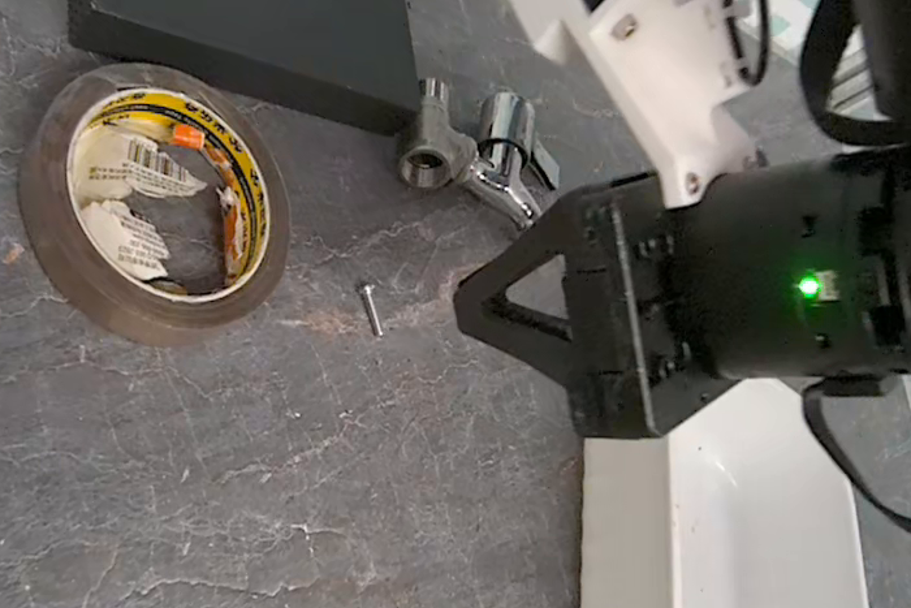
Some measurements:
* **breadth of the tape roll seen at x=134, y=116:** 3.9 in.
